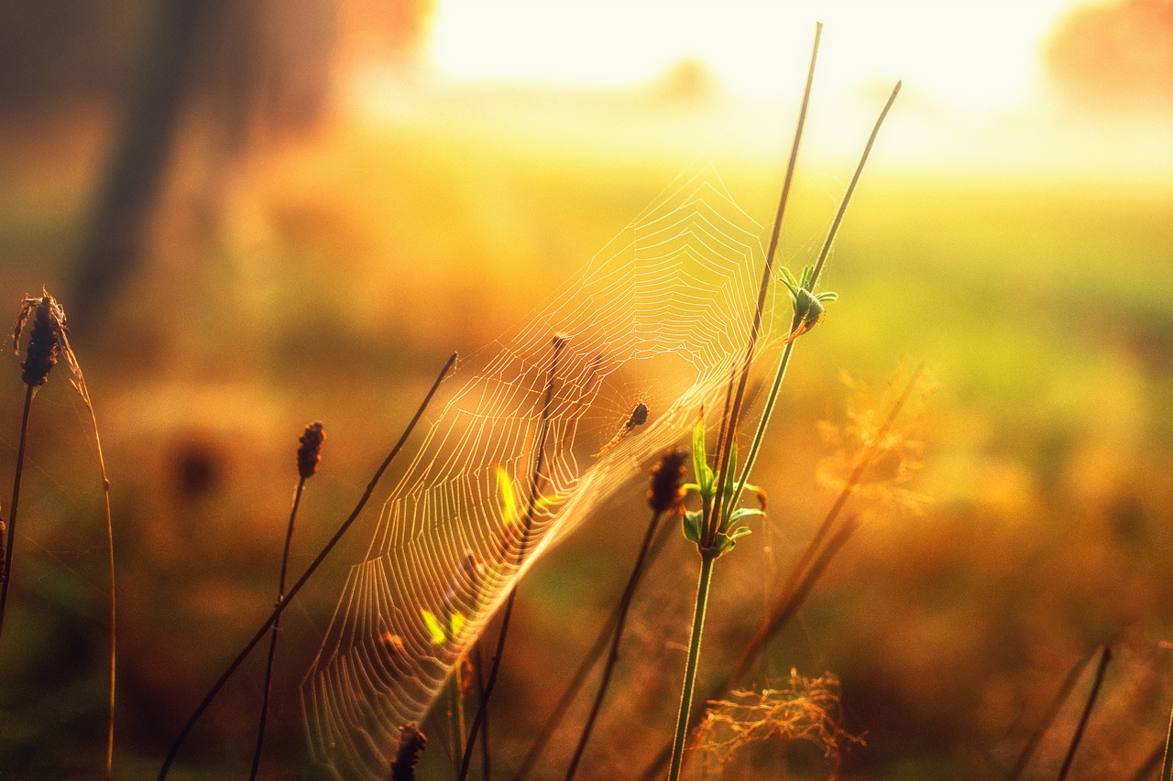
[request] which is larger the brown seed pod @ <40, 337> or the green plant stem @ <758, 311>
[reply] the green plant stem
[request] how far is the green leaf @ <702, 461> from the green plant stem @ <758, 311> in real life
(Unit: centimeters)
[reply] ~6 cm
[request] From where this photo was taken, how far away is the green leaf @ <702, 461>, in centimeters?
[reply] ~35 cm
